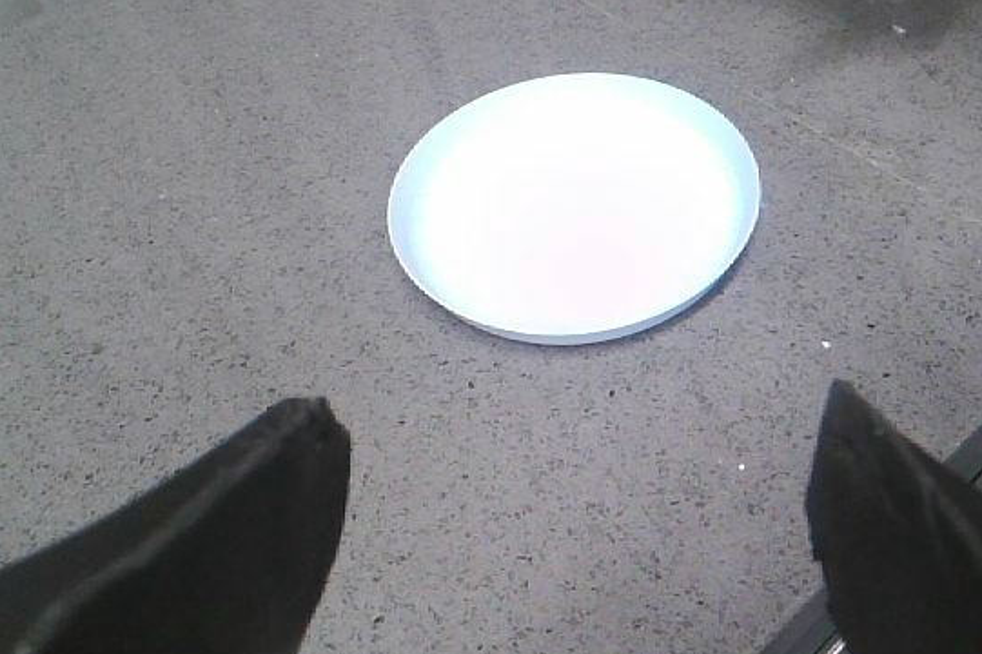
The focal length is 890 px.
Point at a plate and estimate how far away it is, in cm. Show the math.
Position in the image: (570, 208)
Edges: (389, 208), (757, 208)
Size in pixels = 757 - 389 = 368 px
Real size ≈ 18.0 cm
Distance = focal length × real size / size in pixels = 890 × 18.0 / 368 = 43.5 cm
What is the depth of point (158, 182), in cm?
49.8
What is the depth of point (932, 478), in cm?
8.9
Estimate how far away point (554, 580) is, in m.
0.326
